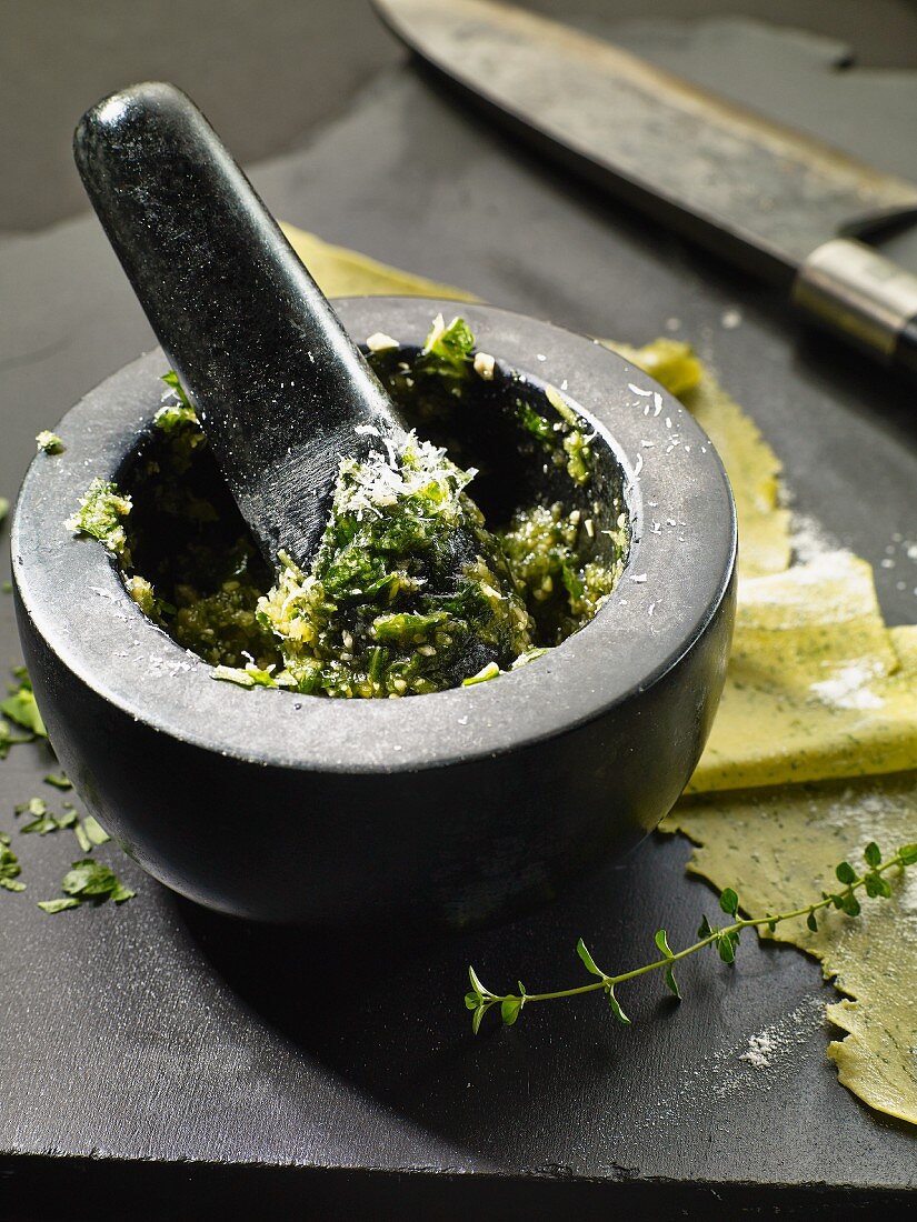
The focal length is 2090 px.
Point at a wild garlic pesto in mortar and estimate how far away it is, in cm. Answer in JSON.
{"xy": [386, 541], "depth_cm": 38.7}
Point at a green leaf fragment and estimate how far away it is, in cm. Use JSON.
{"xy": [88, 888], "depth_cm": 42.1}
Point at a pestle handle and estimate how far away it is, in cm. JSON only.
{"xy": [231, 310], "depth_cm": 39.5}
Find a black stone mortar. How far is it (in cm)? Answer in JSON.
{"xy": [407, 757], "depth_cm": 35.0}
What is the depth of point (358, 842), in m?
0.357
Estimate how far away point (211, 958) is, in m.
0.408
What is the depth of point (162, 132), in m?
0.387
